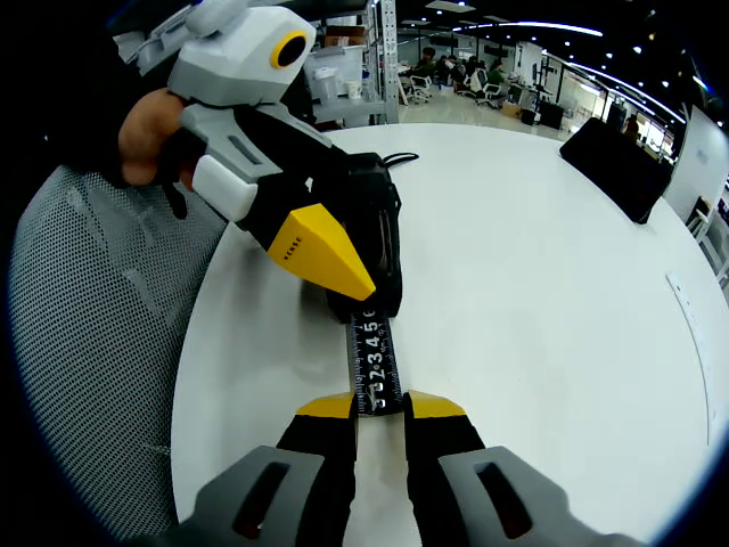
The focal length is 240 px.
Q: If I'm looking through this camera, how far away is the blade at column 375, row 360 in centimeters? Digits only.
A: 12.2
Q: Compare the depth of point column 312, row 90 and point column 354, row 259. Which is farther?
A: point column 312, row 90
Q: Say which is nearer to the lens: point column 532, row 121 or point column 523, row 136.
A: point column 523, row 136
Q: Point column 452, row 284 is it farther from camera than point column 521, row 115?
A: no
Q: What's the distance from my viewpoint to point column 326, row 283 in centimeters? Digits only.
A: 10.9
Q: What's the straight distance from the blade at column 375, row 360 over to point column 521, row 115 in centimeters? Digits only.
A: 465.8
